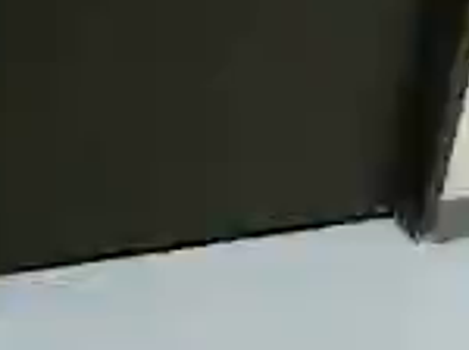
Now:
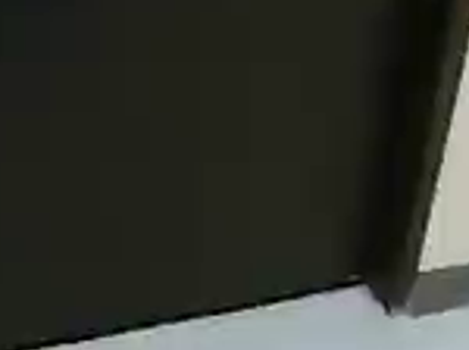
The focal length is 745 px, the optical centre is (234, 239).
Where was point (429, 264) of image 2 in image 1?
[449, 194]
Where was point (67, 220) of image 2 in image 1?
[136, 140]
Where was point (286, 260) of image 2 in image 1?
[324, 189]
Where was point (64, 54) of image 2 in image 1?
out of view
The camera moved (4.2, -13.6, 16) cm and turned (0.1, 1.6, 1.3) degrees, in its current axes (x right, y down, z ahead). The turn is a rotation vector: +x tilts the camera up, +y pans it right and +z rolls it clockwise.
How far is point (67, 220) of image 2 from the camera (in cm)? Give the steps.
Same point in image 1: (136, 140)
Lens distortion: small
With the camera's turn undone = (136, 140) rotated by (-0.1, -1.6, -1.3) degrees = (113, 143)
Shift in y = 143 - 220 = -77 px
Pixels from centre = 143 - 239 = -96 px
Depth = (focal length * move down - pixels from centre * move ahead) / shift = (745 * (-13.6) - (-96) * 16) / (-77) = (-10132 - (-1536)) / (-77) = -8596 / (-77) = 111.6 cm
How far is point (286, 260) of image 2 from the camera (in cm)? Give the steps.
Same point in image 1: (324, 189)
Lens distortion: small
With the camera's turn undone = (324, 189) rotated by (-0.1, -1.6, -1.3) degrees = (302, 189)
Shift in y = 189 - 260 = -71 px
Pixels from centre = 189 - 239 = -50 px
Depth = (focal length * move down - pixels from centre * move ahead) / shift = (745 * (-13.6) - (-50) * 16) / (-71) = (-10132 - (-800)) / (-71) = -9332 / (-71) = 131.4 cm
